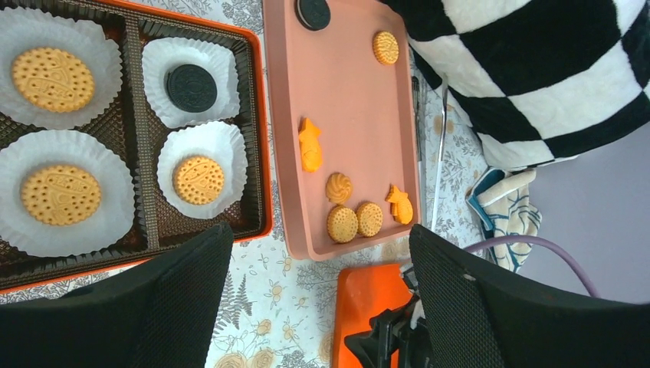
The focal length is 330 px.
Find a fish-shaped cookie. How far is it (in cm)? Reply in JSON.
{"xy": [310, 132], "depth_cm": 38.9}
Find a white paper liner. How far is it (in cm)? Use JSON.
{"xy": [44, 149], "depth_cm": 24.7}
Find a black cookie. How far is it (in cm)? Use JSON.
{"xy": [190, 84], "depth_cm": 31.5}
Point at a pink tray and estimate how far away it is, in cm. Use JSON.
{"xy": [333, 86], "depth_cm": 43.0}
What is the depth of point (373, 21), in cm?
47.5
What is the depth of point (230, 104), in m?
0.34
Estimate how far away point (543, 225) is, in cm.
76.4
